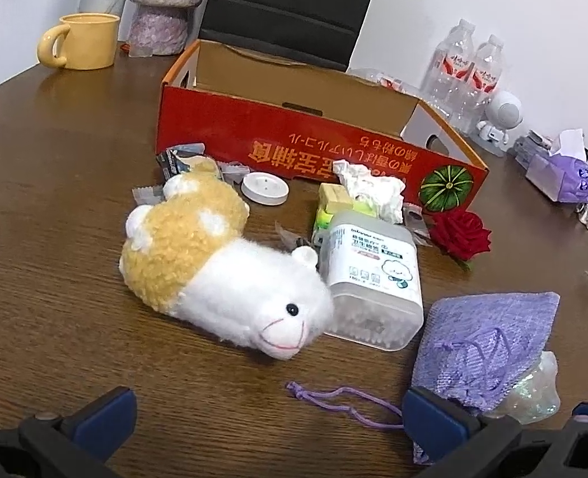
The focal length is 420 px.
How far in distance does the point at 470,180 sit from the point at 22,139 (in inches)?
18.03

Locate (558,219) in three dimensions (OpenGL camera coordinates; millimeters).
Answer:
(455, 45, -618)

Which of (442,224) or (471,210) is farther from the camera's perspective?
(471,210)

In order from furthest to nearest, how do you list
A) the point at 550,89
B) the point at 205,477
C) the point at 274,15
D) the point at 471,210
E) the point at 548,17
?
the point at 550,89
the point at 548,17
the point at 274,15
the point at 471,210
the point at 205,477

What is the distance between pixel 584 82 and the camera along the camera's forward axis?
0.75 meters

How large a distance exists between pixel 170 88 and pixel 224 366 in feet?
0.80

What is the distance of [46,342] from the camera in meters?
0.19

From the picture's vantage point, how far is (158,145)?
36.8cm

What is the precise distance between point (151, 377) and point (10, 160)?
0.861 feet

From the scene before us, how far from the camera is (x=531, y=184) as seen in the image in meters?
0.72

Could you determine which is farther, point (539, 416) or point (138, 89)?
point (138, 89)

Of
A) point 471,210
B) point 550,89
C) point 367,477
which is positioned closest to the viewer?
point 367,477

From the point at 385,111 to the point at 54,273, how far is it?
507 mm

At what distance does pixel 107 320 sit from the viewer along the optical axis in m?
0.22

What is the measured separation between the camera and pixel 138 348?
0.692 feet

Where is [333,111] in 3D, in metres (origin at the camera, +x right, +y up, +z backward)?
(0.058, 0.187, -0.591)

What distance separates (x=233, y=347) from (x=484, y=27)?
2.687 ft

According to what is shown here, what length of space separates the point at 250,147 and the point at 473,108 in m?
0.60

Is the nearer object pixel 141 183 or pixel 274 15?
pixel 141 183

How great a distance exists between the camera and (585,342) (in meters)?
0.35

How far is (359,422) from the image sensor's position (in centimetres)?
21.2

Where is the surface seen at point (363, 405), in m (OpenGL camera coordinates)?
(0.040, -0.094, -0.222)

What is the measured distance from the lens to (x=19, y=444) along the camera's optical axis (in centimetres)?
7.3
